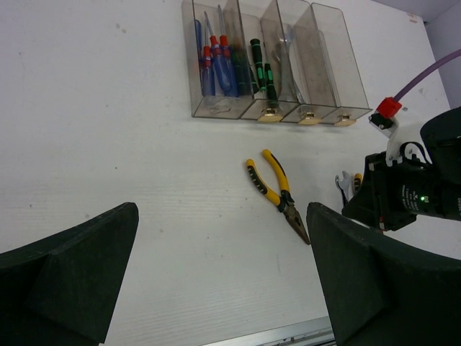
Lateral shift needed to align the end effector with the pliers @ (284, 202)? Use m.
right: 0.087 metres
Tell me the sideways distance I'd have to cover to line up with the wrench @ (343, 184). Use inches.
right: 8.2 inches
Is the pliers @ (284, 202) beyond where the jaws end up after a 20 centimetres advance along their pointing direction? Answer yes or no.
no
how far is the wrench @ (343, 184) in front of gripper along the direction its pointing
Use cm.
about 23.0 centimetres
